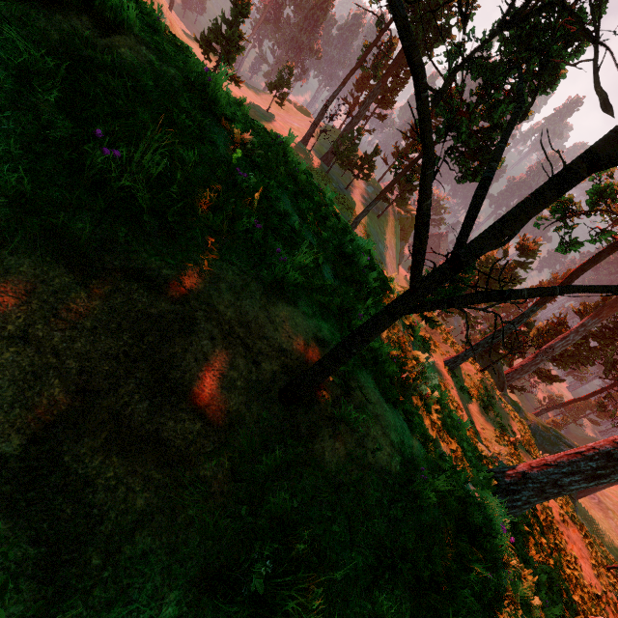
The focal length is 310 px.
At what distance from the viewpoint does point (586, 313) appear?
38156 mm

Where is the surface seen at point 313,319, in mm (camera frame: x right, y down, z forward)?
(50, 117, 3553)

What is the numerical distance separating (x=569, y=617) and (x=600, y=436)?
284ft

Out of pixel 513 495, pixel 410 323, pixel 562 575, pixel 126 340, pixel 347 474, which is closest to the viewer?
pixel 126 340

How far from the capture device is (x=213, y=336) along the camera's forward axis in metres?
2.47

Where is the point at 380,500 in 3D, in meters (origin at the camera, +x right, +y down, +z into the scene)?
(0.64, 1.70, 2.74)

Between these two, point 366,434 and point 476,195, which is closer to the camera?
point 476,195

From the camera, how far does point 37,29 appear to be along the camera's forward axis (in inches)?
97.3

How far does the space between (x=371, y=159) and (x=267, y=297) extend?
38.8m

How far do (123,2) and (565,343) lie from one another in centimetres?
4216

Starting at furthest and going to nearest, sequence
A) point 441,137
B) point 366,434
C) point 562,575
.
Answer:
point 441,137
point 562,575
point 366,434

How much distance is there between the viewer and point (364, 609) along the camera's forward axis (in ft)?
7.32

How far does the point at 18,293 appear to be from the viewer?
5.82ft

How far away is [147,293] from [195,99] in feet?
8.19

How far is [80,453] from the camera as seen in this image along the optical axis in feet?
5.16

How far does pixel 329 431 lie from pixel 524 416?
31661mm

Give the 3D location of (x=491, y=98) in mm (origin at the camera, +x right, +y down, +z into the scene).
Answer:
(11330, -13073, 19234)

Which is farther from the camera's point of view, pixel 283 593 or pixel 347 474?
pixel 347 474

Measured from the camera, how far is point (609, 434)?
2778 inches

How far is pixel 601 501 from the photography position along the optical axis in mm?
39625

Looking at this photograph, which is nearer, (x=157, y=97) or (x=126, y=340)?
(x=126, y=340)

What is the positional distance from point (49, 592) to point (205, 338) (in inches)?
58.9

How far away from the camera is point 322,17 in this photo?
72.9 m
